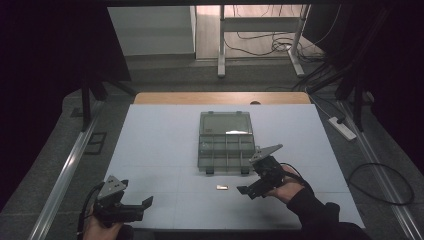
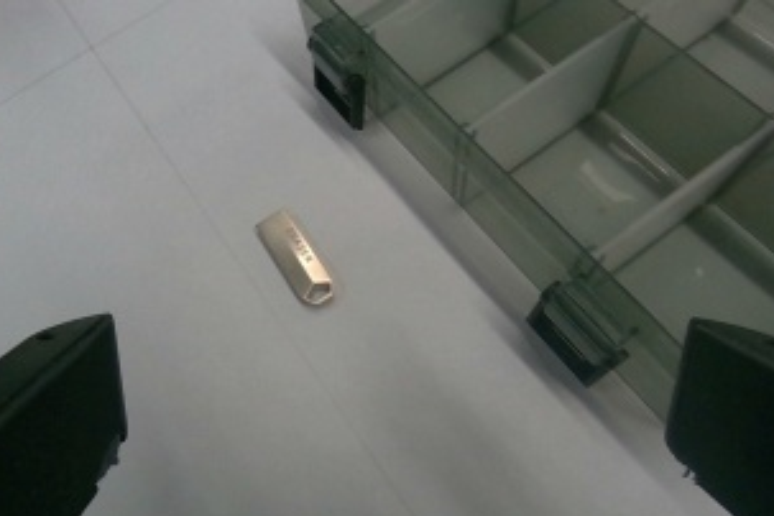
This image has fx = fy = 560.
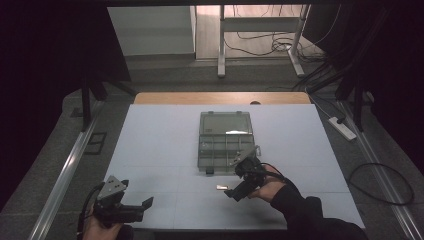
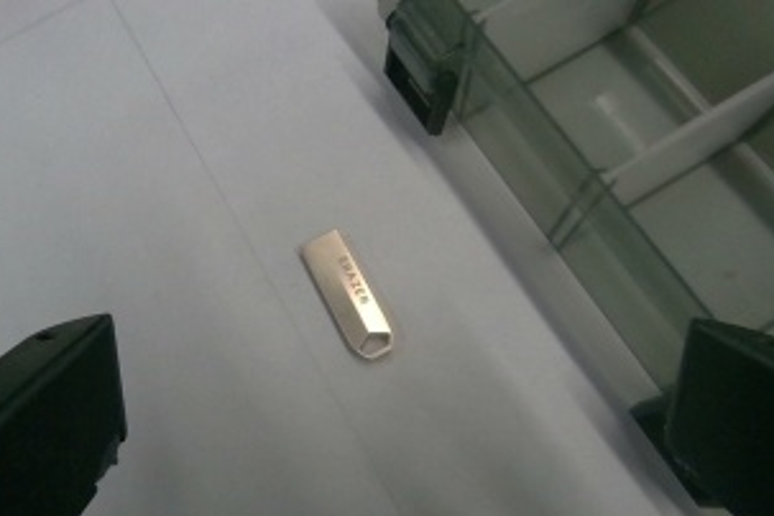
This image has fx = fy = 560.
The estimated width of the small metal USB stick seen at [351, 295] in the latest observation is 1.3 cm.
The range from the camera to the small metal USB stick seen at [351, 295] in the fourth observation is 15.5 cm.
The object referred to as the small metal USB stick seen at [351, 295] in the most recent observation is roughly 3.9 cm long.
